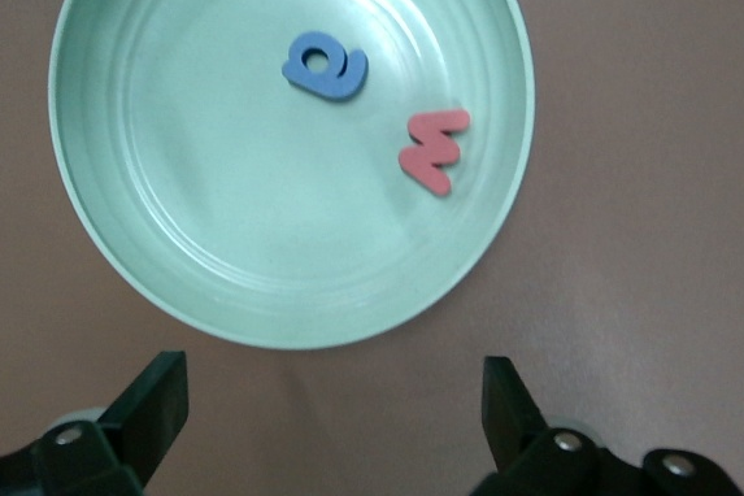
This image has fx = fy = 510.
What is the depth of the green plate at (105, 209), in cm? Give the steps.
True size: about 19.7 cm
Edges: (49, 111), (534, 111)
Size in pixels = 534 - 49 = 485 px
Distance from the camera = focal length * true size / size in pixels = 510 * 19.7 / 485 = 20.7 cm
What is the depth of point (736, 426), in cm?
22.0
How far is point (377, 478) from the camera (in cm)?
24.3
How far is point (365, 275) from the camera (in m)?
0.22
